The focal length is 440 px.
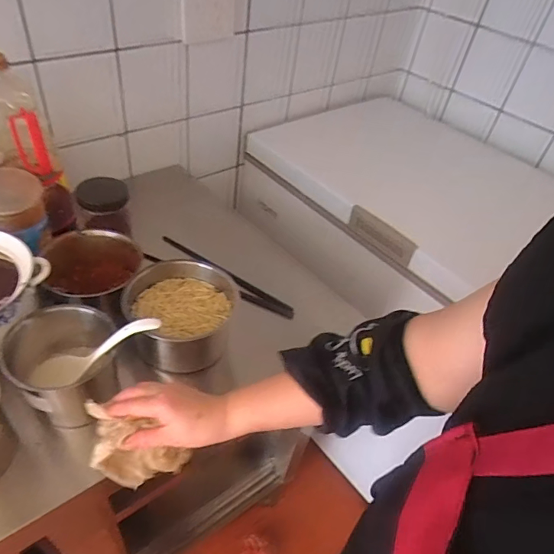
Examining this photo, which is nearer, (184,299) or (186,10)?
(184,299)

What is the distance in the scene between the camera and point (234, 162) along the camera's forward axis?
111.1cm

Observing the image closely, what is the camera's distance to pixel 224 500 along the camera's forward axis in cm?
101.1

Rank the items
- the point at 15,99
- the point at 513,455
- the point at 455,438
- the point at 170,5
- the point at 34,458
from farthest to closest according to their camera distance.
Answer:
the point at 170,5 → the point at 15,99 → the point at 34,458 → the point at 455,438 → the point at 513,455

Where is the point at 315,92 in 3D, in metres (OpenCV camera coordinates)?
(0.082, -0.422, 1.126)

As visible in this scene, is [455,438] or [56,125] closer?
[455,438]

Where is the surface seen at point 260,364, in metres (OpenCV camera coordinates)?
(-0.034, 0.175, 0.852)

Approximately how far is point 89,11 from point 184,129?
0.951 feet

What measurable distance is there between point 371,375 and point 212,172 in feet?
2.656

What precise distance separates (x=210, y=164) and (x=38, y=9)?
0.470 metres

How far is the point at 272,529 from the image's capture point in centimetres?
106.1

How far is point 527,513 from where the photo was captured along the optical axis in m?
0.188

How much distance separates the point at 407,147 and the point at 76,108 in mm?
772

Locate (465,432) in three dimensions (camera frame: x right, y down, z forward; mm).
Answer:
(97, 82, 232)

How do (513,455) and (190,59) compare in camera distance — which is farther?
(190,59)

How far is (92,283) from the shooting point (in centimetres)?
69.3

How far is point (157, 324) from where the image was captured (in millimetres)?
503

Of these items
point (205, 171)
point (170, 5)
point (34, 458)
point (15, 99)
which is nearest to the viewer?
point (34, 458)

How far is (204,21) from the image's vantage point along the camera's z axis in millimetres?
839

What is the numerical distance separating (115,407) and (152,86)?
0.647 meters

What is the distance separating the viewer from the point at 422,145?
1173 millimetres

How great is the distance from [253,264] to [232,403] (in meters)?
0.487

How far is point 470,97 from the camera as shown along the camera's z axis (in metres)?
1.109
